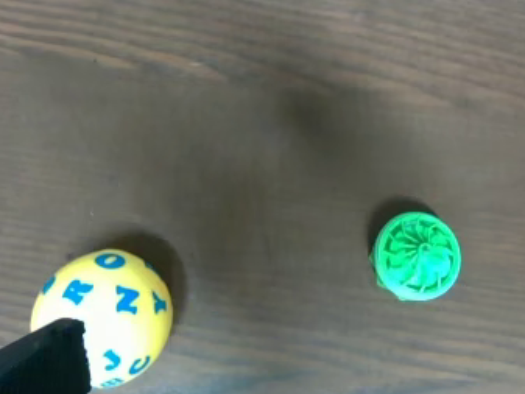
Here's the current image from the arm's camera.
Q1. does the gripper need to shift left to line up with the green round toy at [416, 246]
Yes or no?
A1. No.

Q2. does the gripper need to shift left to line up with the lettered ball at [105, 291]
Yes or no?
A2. Yes.

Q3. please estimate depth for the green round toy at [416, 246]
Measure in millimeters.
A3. About 297 mm.

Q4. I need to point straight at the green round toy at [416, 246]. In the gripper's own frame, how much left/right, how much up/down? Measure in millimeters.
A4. Right by 56 mm / down by 100 mm.

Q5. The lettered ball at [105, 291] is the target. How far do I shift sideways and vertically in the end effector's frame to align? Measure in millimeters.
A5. Left by 100 mm / down by 83 mm.

